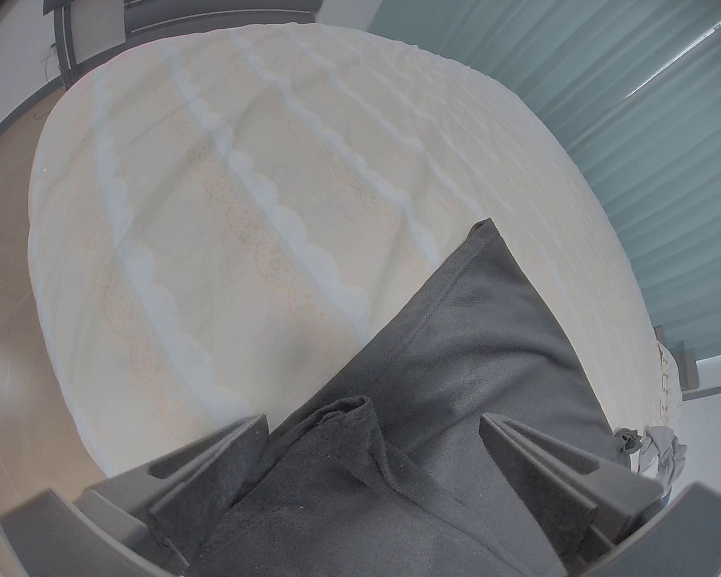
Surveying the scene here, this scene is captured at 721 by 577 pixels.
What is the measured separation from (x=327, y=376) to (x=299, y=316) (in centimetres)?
3.2

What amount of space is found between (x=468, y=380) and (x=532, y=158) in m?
0.490

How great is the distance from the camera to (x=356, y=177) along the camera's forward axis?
15.8 cm

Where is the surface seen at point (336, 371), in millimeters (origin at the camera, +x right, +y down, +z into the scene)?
(-12, 40, 108)

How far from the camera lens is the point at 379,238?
0.143 meters

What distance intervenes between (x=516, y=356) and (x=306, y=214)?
0.176m

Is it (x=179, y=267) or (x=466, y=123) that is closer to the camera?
(x=179, y=267)

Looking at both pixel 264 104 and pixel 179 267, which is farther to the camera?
pixel 264 104

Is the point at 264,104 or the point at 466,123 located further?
the point at 466,123

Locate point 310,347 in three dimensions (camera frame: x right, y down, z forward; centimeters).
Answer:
(-2.4, 2.8, 10.7)

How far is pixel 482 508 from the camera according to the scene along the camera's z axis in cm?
9.8

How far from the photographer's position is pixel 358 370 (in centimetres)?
10.8

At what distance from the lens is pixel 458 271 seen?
15.7 cm

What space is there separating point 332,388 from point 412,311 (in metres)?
0.063

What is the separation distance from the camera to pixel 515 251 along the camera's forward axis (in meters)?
0.203

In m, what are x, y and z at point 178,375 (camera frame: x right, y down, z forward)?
(-0.080, 0.036, 0.082)

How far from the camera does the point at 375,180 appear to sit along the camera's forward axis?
0.535ft

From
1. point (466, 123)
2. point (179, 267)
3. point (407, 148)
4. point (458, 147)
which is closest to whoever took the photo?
point (179, 267)

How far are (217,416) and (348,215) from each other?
0.419ft

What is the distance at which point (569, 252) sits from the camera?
0.274 m

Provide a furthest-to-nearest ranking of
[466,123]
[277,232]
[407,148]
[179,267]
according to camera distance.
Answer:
[466,123], [407,148], [277,232], [179,267]

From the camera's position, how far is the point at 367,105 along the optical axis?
21.0cm
